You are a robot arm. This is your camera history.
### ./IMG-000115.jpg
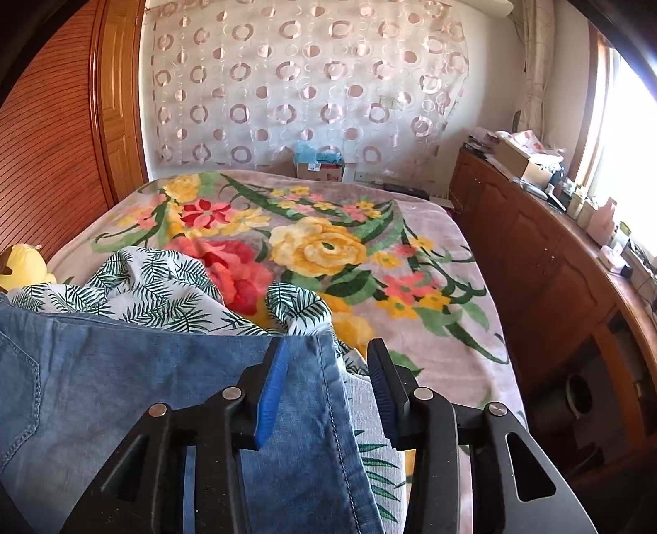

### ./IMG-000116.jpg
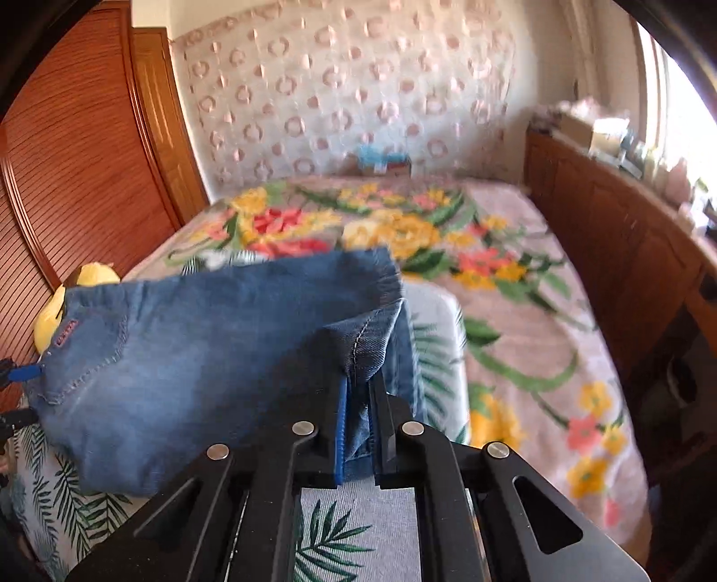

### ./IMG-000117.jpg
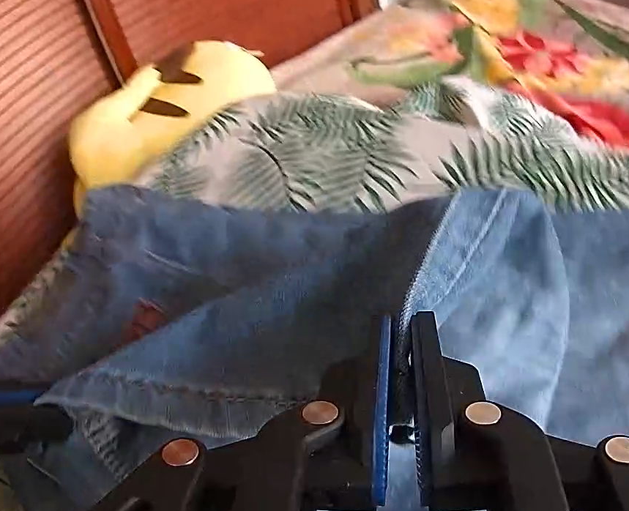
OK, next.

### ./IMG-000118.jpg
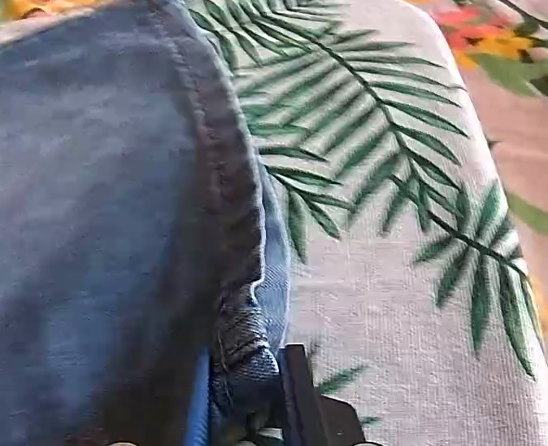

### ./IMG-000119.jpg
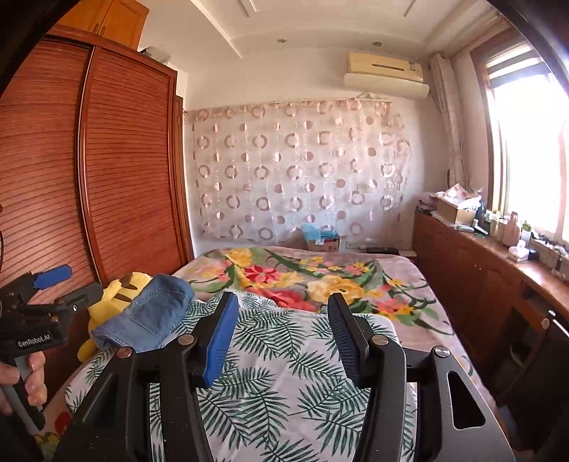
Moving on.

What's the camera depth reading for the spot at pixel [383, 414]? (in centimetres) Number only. 4.4
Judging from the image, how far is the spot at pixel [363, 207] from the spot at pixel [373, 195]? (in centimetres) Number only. 16.4
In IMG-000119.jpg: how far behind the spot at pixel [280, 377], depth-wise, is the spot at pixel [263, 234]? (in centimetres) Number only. 200.4
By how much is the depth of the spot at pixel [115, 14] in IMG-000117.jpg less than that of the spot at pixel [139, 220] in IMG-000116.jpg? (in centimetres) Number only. 18.6
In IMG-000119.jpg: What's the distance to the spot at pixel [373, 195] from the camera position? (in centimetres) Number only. 197.3
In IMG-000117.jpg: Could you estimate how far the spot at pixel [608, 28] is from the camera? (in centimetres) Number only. 85.5
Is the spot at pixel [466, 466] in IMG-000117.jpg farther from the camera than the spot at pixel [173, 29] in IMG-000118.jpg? No
